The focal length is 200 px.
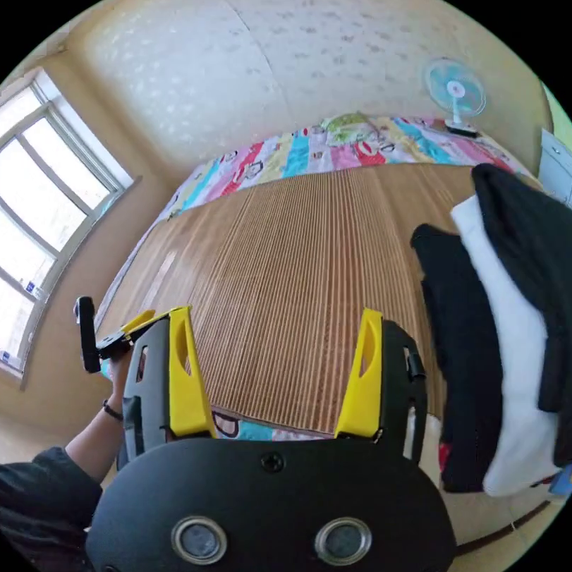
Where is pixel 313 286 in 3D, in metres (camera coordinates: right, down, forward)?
(0.077, 0.001, 0.550)

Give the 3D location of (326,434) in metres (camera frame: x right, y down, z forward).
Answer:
(0.085, 0.284, 0.313)

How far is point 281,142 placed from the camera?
1442 millimetres

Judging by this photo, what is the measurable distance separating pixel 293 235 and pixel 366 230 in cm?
24.9

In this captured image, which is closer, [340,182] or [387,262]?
[387,262]

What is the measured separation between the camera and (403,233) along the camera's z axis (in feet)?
1.819

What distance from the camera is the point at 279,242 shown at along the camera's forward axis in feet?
2.299

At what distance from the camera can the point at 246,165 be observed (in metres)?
1.341

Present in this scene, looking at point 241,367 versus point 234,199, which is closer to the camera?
point 241,367

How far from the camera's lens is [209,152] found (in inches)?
72.20

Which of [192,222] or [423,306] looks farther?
[192,222]

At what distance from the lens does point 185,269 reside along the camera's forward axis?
32.58 inches

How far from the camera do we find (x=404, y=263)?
49.5 centimetres

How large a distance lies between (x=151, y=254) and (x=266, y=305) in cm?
100.6

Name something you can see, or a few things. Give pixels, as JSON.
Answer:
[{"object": "folded white garment", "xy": [508, 360]}]

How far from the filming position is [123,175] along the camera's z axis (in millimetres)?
1641

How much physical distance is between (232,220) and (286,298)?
570mm

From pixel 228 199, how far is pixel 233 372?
99.3 centimetres
